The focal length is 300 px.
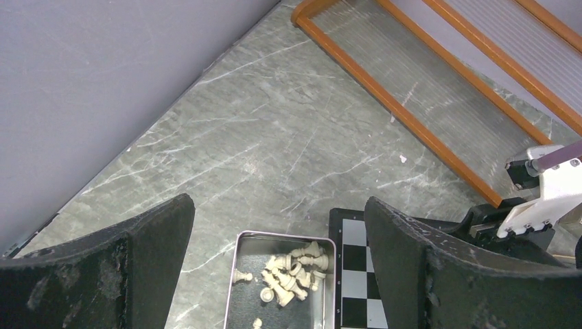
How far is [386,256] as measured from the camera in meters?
0.116

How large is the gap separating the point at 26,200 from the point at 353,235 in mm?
382

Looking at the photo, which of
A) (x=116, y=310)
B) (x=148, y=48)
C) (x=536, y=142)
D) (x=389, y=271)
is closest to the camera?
(x=116, y=310)

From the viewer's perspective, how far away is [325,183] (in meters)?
0.423

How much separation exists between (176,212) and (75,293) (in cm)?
6.0

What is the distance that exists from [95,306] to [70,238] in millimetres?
339

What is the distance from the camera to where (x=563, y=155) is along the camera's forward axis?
0.736 feet

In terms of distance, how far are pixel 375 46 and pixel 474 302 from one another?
1.790 feet

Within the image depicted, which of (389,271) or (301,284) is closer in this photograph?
(389,271)

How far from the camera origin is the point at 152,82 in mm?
387

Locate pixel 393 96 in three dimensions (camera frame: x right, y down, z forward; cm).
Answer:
(17.5, -11.9, 50.1)

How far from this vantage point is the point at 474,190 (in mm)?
467

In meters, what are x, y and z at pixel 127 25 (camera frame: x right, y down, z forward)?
(-0.167, -0.144, 0.301)

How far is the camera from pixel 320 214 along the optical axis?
40.5 cm

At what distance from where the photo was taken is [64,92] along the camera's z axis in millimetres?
283

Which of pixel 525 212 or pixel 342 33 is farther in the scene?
pixel 342 33

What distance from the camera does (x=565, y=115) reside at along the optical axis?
1.112ft

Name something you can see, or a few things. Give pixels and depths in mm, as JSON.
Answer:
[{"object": "metal tray", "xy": [240, 303], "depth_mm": 346}]
